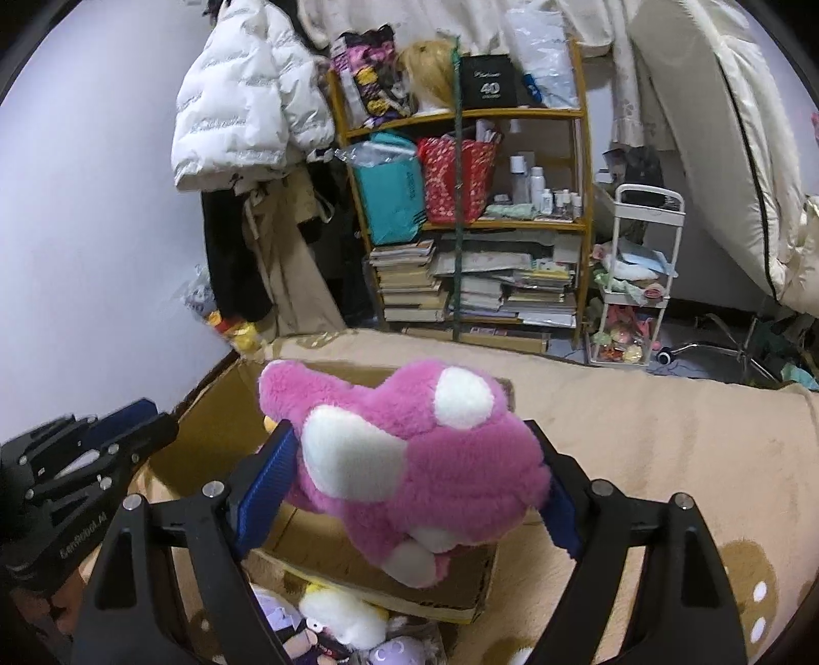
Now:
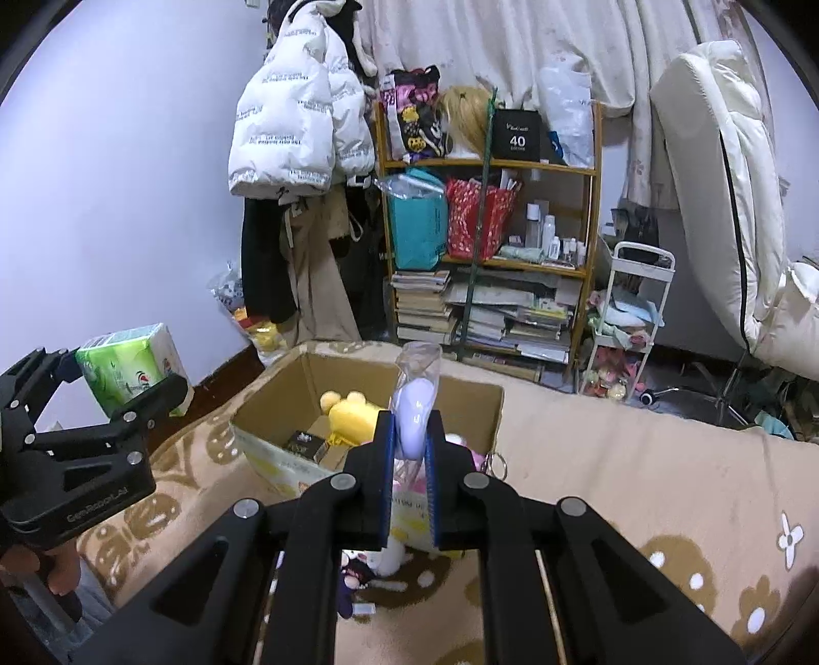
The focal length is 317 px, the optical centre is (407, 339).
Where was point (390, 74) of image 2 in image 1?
[340, 38]
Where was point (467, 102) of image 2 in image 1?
[428, 55]
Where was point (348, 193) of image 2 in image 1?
[311, 172]
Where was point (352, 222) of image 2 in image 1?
[321, 203]
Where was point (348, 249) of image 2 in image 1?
[321, 233]
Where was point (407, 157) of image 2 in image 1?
[370, 122]
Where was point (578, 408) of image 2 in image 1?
[604, 389]
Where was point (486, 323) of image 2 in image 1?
[481, 293]
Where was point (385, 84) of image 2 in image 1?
[335, 50]
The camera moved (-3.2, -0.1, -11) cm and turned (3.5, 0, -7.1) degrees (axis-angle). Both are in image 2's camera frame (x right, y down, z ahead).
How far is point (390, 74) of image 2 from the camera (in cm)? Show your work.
Same point in image 1: (340, 38)
Lens distortion: too large to triangulate
Depth ~ 70.4 cm
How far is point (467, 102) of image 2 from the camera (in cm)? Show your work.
Same point in image 1: (428, 55)
Lens distortion: too large to triangulate
Depth ~ 76.0 cm
